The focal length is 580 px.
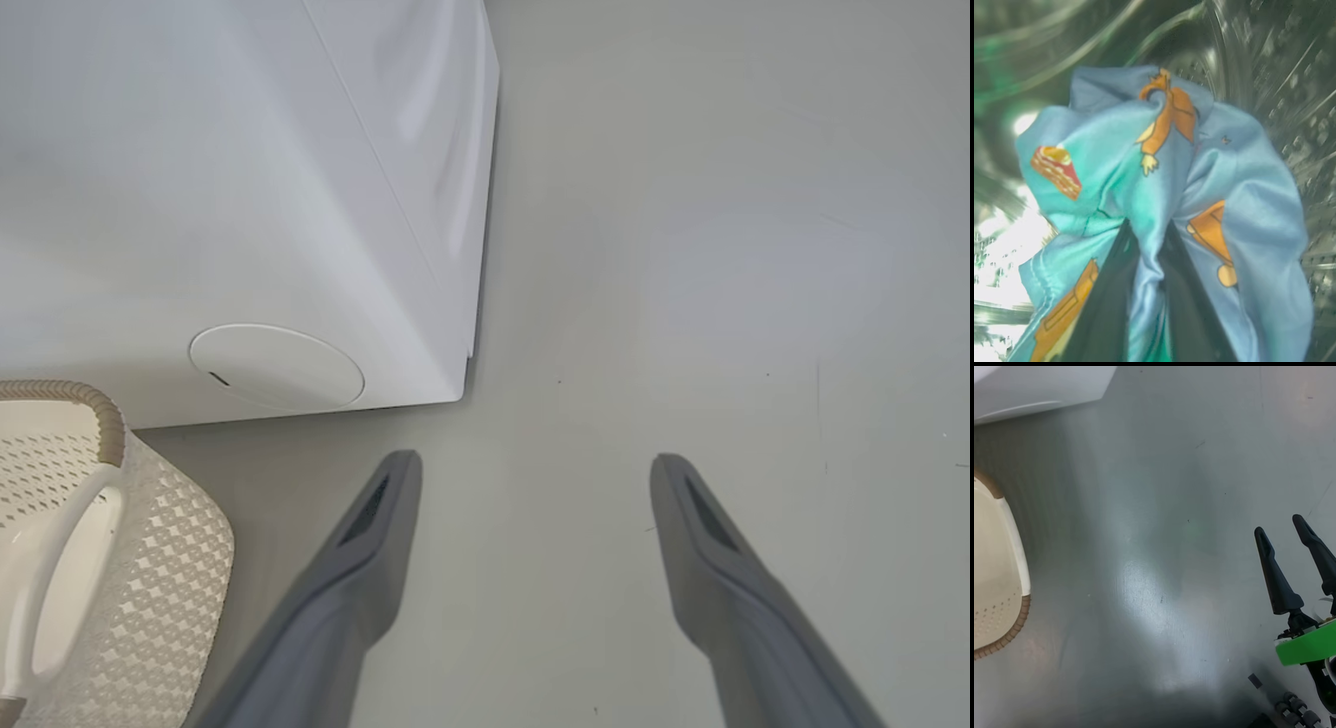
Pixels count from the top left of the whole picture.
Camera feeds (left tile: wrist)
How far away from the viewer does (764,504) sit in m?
0.326

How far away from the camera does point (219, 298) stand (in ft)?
1.045

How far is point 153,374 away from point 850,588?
17.22 inches

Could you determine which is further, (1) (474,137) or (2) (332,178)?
(1) (474,137)

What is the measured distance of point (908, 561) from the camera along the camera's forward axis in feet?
0.943

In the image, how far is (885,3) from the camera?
55.8 centimetres

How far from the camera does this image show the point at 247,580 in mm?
395

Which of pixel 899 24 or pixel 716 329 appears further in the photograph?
pixel 899 24

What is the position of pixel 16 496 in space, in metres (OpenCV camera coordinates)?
(-0.365, 0.103, 0.462)

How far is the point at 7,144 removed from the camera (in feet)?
0.781

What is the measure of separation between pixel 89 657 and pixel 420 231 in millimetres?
282

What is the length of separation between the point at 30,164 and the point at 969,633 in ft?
1.568

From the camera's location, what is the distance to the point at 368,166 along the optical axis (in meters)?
0.297

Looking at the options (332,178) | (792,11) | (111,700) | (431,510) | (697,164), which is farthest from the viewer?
(792,11)

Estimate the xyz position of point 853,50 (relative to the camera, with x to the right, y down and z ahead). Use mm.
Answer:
(354, -301, 532)

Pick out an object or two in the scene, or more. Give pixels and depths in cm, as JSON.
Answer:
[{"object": "basket", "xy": [162, 540], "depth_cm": 34.1}, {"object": "round white cover", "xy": [275, 364], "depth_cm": 37.5}, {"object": "white washing machine", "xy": [177, 186], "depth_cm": 25.1}]

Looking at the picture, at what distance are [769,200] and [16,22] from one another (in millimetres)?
466

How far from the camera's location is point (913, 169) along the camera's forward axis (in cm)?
43.2
